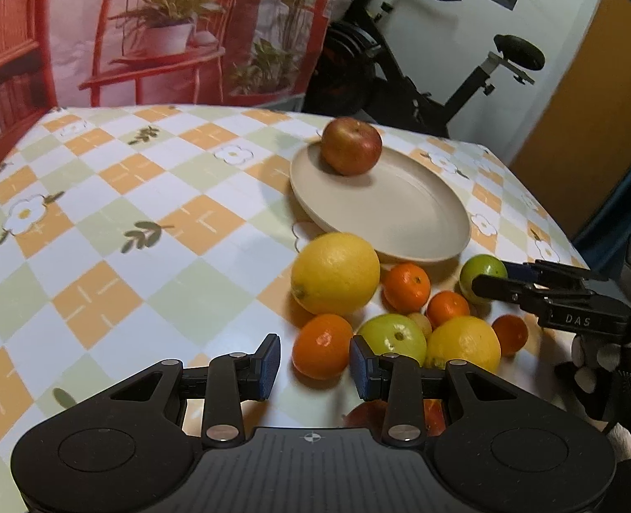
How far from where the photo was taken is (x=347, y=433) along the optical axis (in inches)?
2.34

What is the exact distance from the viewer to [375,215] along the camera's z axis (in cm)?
30.6

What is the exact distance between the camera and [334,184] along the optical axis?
32.1 centimetres

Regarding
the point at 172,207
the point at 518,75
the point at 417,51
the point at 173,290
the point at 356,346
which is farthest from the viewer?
the point at 417,51

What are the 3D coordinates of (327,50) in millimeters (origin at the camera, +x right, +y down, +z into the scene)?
(53, -919, 1158)

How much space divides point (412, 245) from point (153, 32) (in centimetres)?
77.1

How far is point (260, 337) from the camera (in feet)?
0.651

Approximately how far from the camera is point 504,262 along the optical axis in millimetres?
262

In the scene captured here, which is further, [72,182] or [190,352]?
[72,182]

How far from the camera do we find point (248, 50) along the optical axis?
2.747 ft

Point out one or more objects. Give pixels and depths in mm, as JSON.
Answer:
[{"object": "small orange tangerine", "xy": [322, 345], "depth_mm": 169}]

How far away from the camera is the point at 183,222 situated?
0.245m

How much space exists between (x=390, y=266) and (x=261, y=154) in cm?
19.5

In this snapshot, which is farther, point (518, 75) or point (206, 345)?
point (518, 75)

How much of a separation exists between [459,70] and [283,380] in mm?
1505

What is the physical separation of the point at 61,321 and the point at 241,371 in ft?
0.526

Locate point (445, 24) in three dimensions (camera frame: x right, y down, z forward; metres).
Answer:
(0.599, -1.080, 1.039)

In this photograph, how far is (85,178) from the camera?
248mm
